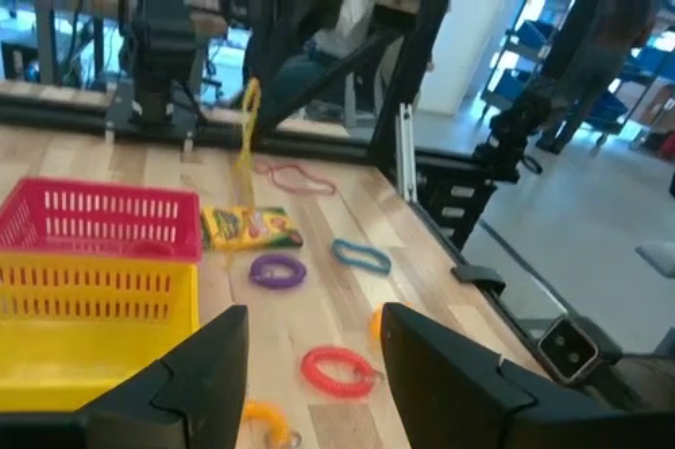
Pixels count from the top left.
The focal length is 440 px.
In this shot, the vertical image direction of the yellow basket at column 39, row 325 with respect to the red basket at column 60, row 216 is down.
Best lateral move for the gripper to clear the red basket at column 60, row 216: right.
With respect to the yellow basket at column 39, row 325, the fingertips show up on the right side of the frame.
